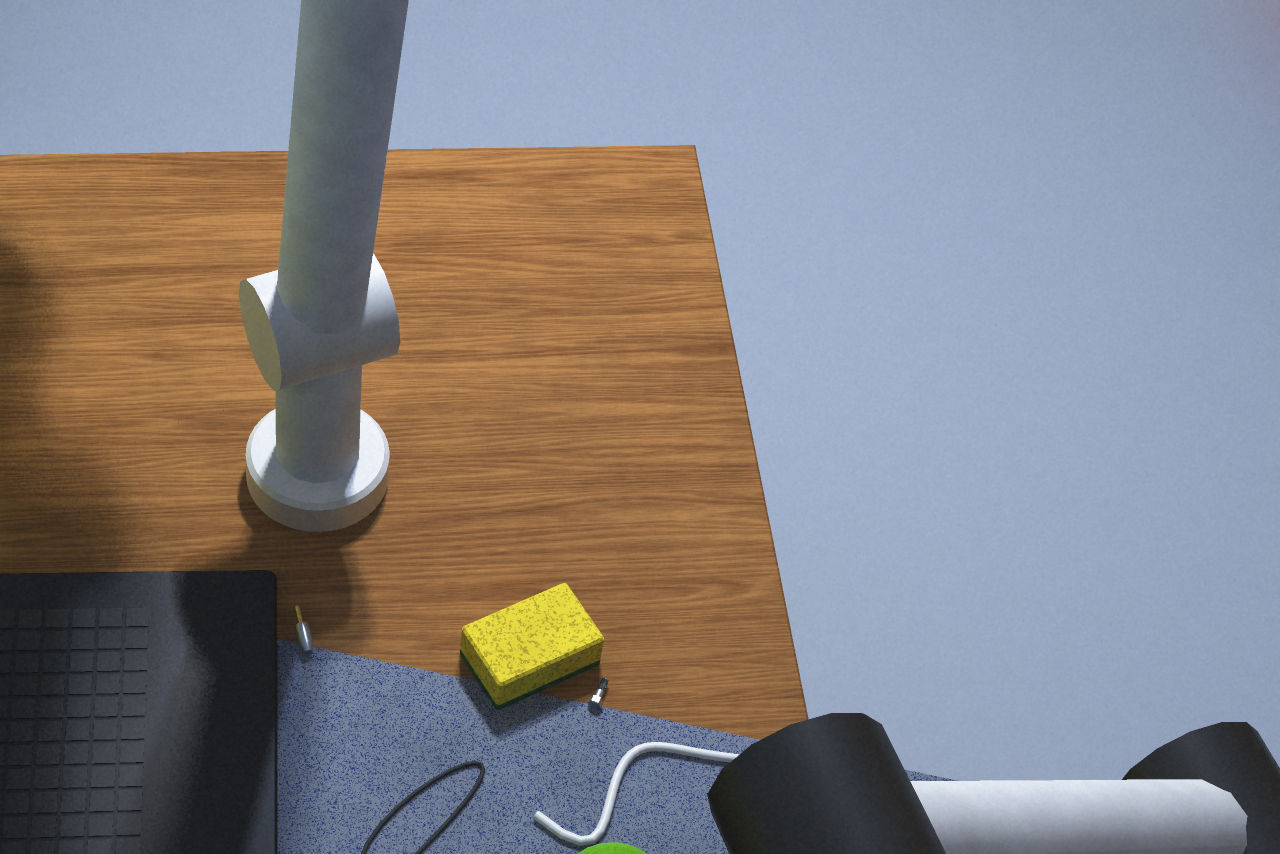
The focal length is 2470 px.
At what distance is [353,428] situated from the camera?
72.07 inches

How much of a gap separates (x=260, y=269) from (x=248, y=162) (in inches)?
4.86

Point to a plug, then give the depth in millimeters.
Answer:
(303, 634), 1799 millimeters

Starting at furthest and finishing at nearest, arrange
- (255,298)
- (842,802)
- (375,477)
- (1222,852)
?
(375,477) > (255,298) > (1222,852) > (842,802)

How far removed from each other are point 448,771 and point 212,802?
0.167m

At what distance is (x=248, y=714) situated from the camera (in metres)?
1.750

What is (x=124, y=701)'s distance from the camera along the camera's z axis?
1.745 meters

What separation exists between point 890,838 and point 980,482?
5.273 feet

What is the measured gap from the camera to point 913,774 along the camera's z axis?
179.3 centimetres

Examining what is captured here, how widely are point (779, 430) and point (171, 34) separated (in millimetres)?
936

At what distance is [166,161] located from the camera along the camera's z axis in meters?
2.095

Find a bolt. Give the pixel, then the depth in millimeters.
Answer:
[598, 695], 1797 millimeters

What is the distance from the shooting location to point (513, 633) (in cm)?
179.0

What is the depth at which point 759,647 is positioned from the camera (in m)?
1.848

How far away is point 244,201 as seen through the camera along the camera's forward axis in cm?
207.6

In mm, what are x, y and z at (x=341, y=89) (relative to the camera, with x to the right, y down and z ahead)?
(-180, -204, 1488)

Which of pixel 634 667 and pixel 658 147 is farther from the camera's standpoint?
pixel 658 147

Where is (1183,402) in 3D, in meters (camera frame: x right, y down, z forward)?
(0.631, -0.028, 2.864)

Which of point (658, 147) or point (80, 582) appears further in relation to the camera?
point (658, 147)
